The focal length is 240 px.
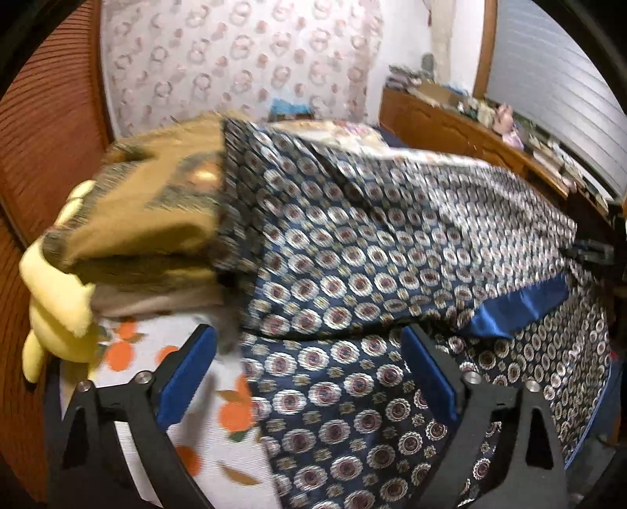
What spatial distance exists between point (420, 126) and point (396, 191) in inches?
72.46

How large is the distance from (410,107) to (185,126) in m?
1.987

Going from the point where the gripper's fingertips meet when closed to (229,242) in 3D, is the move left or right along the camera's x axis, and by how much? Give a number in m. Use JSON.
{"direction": "left", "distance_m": 0.045}

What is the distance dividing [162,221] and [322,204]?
13.4 cm

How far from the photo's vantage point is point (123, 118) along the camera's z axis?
1.282 m

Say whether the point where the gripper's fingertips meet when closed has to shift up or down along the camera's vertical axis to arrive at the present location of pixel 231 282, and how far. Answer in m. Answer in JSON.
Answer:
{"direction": "up", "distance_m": 0.022}

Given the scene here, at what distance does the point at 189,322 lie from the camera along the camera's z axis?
0.482 feet

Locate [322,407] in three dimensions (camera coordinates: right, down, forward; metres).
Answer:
(0.009, 0.080, 0.117)

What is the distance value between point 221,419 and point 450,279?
0.192m

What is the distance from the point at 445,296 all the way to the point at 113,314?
0.257 m

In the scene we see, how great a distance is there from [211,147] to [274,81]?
190.1 cm

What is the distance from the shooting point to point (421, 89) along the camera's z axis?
55.58 inches

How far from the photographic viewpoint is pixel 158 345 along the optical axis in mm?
133

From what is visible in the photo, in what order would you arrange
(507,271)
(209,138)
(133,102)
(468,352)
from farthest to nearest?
(133,102), (209,138), (507,271), (468,352)

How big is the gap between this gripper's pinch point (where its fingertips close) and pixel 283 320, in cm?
2.3

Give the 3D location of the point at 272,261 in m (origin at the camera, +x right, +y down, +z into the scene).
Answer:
(-0.024, -0.001, 0.170)

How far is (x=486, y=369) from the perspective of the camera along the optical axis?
12.9 cm

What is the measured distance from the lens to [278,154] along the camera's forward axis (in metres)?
0.204

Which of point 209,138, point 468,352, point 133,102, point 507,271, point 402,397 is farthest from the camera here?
point 133,102

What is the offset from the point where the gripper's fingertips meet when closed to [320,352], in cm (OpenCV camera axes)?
(0.9, 1.9, 0.8)

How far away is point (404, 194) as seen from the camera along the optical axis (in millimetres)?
221

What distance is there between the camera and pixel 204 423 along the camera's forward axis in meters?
0.106

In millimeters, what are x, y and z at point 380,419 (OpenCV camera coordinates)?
(41, 87, 111)

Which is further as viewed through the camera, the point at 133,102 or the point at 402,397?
the point at 133,102

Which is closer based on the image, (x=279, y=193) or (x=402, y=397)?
(x=402, y=397)

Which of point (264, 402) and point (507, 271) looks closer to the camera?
point (264, 402)

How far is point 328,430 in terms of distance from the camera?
0.352 feet
